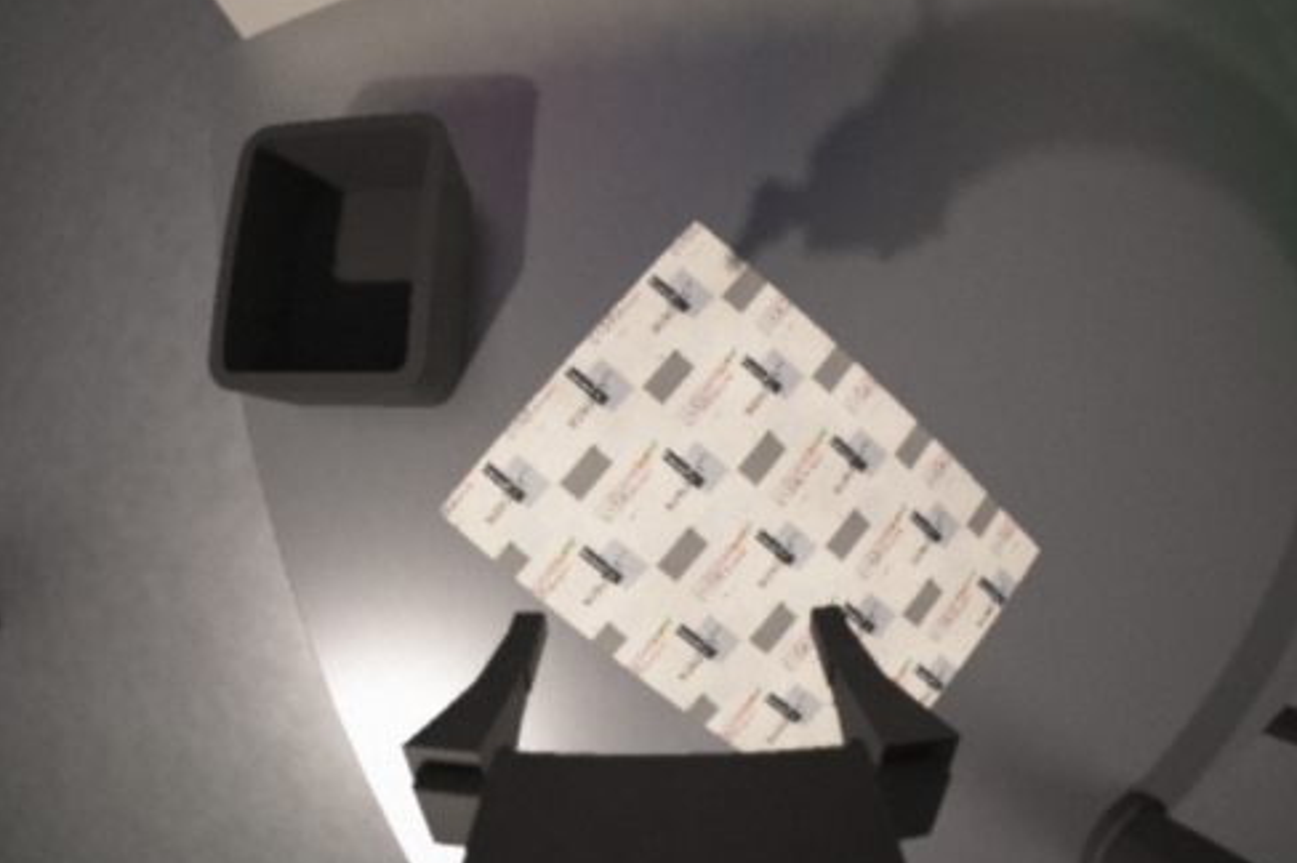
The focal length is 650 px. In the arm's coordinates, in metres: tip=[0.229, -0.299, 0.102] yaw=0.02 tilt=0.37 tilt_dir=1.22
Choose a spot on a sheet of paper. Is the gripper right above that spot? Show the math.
Sheet of paper: at (739, 507)
Going straight down, the gripper lands at: (628, 539)
Gap right in the picture ~ 0.060 m
Gap up in the picture ~ 0.015 m
Picture right, in the arm's axes = (cos(yaw), sin(yaw)) = (cos(0.02), sin(0.02)) = (1.000, 0.020)
Picture up, in the arm's axes = (-sin(yaw), cos(yaw)) = (-0.020, 1.000)
Move = gap right * picture right + gap up * picture up = 0.060 * (1.000, 0.020) + 0.015 * (-0.020, 1.000) = (0.060, 0.016) m
New position = tip + move = (0.229, -0.299) + (0.060, 0.016) = (0.289, -0.283) m
Distance to move = sqrt(0.060**2 + 0.016**2) = 0.062 m
Lined up (within 0.02 m)? 0.062 >= 0.02, so no
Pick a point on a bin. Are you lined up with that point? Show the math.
Bin: at (344, 265)
Going straight down, the gripper lands at: (628, 539)
Gap right in the picture ~ -0.155 m
Gap up in the picture ~ 0.151 m
Picture right, in the arm's axes = (cos(yaw), sin(yaw)) = (cos(0.02), sin(0.02)) = (1.000, 0.020)
Picture up, in the arm's axes = (-sin(yaw), cos(yaw)) = (-0.020, 1.000)
Move = gap right * picture right + gap up * picture up = -0.155 * (1.000, 0.020) + 0.151 * (-0.020, 1.000) = (-0.158, 0.148) m
New position = tip + move = (0.229, -0.299) + (-0.158, 0.148) = (0.071, -0.151) m
Distance to move = sqrt((-0.158)**2 + 0.148**2) = 0.216 m
Lined up (within 0.02 m)? 0.216 >= 0.02, so no
